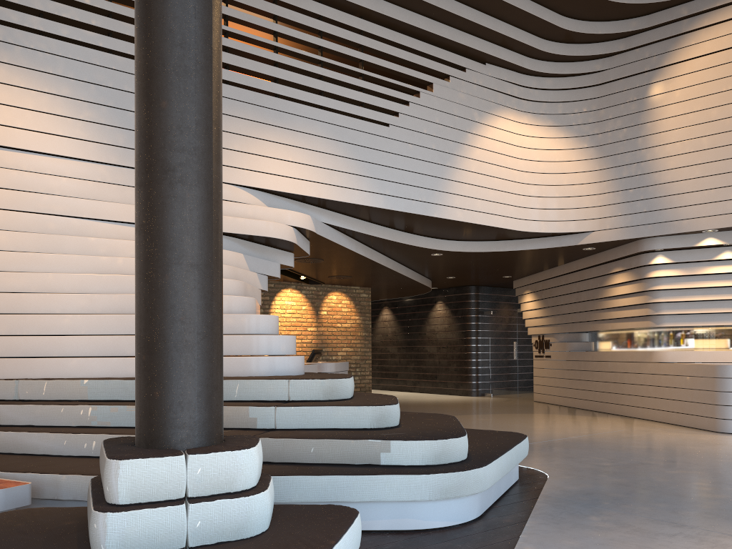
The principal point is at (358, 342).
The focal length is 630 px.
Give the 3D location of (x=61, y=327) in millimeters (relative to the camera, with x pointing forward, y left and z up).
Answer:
(5219, 2464, 124)

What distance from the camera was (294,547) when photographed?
95.6 inches

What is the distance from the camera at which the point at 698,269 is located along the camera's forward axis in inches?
352

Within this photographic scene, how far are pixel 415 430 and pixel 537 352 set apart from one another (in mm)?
9723

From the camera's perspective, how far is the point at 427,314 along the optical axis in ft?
54.1

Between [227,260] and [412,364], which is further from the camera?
[412,364]

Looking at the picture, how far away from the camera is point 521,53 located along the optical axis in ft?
30.0

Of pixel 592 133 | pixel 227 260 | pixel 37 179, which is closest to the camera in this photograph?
pixel 37 179

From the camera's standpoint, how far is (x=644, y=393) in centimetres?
995

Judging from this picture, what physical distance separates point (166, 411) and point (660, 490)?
402cm

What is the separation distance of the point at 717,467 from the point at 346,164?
16.6 ft

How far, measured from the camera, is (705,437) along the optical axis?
788 cm

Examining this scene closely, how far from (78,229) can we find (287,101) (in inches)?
108

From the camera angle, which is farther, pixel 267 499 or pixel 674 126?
pixel 674 126

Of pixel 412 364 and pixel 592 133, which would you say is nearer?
pixel 592 133

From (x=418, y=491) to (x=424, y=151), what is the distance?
221 inches

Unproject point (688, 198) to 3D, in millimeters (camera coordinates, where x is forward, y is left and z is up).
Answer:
(8553, -4480, 1959)

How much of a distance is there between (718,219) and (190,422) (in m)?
8.11

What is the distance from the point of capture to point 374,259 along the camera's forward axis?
986 cm

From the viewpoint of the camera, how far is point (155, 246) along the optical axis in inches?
103

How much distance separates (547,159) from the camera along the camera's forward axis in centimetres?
951

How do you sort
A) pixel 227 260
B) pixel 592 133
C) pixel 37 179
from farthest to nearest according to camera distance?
1. pixel 592 133
2. pixel 227 260
3. pixel 37 179

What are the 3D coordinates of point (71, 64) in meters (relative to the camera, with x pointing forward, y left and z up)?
(5.71, 2.60, 2.52)
